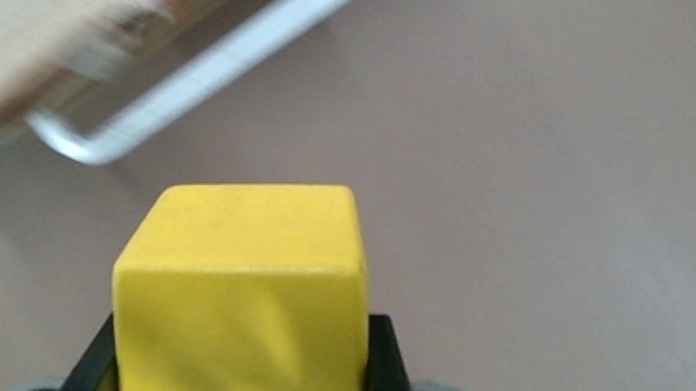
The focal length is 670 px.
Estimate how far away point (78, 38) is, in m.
0.26
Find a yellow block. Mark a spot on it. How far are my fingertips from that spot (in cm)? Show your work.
Where the fingertips would meet: at (253, 350), depth ≈ 16.4 cm
Yellow block: at (242, 312), depth ≈ 12.7 cm
Ahead = object depth − fingertip depth = 12.7 − 16.4 = -3.7 cm
Right of the fingertips ≈ 0.0 cm
Down from the fingertips ≈ -2.1 cm
Total distance = √(ahead² + right² + down²) = √((-3.7)² + 0.0² + (-2.1)²) = 4.3 cm
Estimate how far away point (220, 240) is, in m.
0.14
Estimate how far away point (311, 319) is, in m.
0.13
